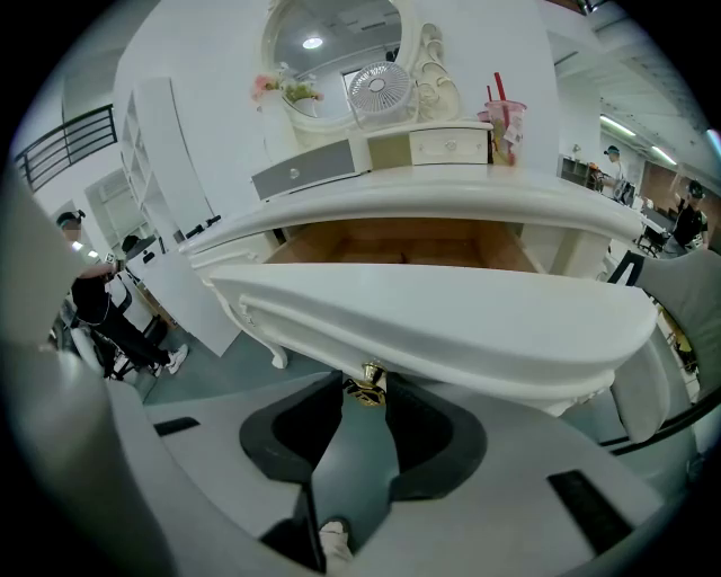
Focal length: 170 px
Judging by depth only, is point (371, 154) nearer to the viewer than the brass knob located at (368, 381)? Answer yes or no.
no
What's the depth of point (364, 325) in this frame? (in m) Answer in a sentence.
Relative to the camera, point (364, 325) sits at a depth of 0.098 m.
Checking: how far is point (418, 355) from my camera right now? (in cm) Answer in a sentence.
The camera sees point (418, 355) at a depth of 9.1 cm.
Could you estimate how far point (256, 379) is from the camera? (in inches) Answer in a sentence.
The distance between the lens and point (256, 379) is 31.9 in.
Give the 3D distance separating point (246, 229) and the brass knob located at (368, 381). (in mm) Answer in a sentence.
The distance from point (246, 229) to the brass knob located at (368, 381) is 286 mm.
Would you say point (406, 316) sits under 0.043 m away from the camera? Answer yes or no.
no
